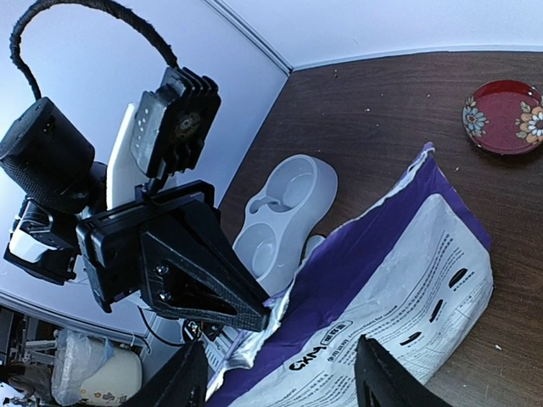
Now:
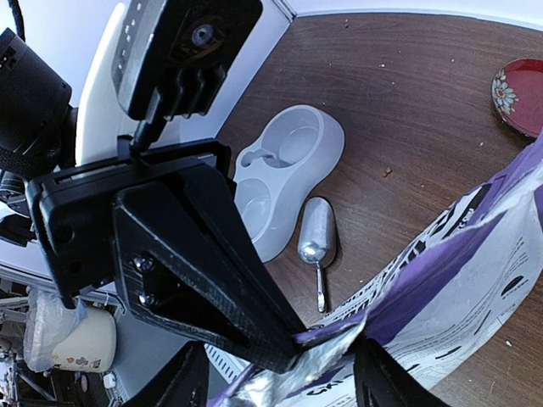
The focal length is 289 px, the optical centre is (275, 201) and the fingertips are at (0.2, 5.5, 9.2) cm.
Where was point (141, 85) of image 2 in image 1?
[153, 158]
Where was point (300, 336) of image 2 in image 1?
[266, 301]
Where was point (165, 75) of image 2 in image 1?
[167, 150]
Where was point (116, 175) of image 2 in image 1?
[139, 213]
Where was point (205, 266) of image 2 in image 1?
[203, 264]
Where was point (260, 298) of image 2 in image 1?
[239, 281]
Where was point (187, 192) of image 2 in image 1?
[187, 220]
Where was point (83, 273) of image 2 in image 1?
[119, 282]
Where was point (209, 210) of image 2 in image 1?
[203, 233]
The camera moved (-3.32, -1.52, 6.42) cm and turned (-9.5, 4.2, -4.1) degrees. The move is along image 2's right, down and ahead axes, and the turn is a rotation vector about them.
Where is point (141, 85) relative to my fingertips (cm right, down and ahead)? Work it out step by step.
In image 1: (153, 158)
Lens distortion: too large to triangulate
Estimated depth ≈ 7.3 cm
Right of the camera ≈ -3.9 cm
Down from the camera ≈ -3.4 cm
Offset = (right, down, depth) - fingertips = (-3.9, -3.4, 7.3) - (0.2, 5.5, 9.2) = (-4.1, -8.9, -1.9) cm
If I closed now, would that point be between the fingertips? no
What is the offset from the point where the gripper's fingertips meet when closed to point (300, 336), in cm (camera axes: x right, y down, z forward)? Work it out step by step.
In image 1: (266, 301)
Lens distortion: large, but it mostly cancels out here
Corrected for the turn = (266, 301) rotated by (9.5, -4.2, 4.1) degrees = (240, 249)
Parallax in y = 249 - 336 = -87 px
Pixels from centre = 249 - 201 = 48 px
Depth = (focal length * move down - pixels from centre * move ahead) / parallax = (289 * (-1.52) - 48 * 6.42) / (-87) = (-439.28 - 308.16) / (-87) = -747.44 / (-87) = 8.6 cm
Right of the camera ≈ 0.8 cm
Down from the camera ≈ 4.4 cm
Offset = (right, down, depth) - fingertips = (0.8, 4.4, 8.6) - (0.2, 5.5, 9.2) = (0.6, -1.1, -0.6) cm
If I closed now, would that point be between the fingertips? maybe
